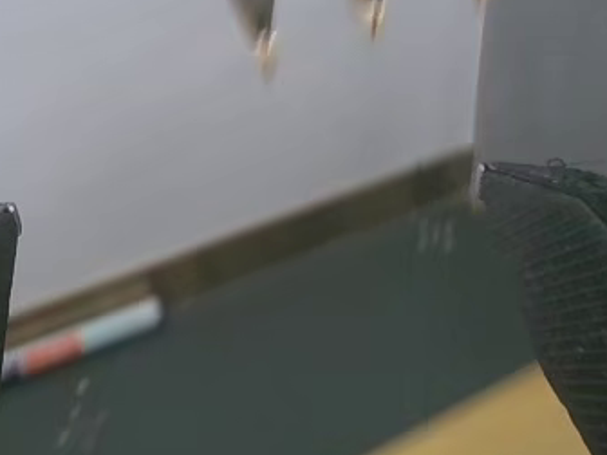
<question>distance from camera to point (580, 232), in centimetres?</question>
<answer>Looks like 8.5 centimetres.</answer>
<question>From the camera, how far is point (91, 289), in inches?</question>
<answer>I'd estimate 42.9 inches.</answer>
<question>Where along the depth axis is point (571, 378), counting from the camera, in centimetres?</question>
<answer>9.1 centimetres.</answer>
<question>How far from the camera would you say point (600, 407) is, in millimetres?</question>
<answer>Roughly 85 millimetres from the viewpoint.</answer>
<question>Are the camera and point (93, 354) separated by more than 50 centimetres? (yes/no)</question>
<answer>Yes.</answer>
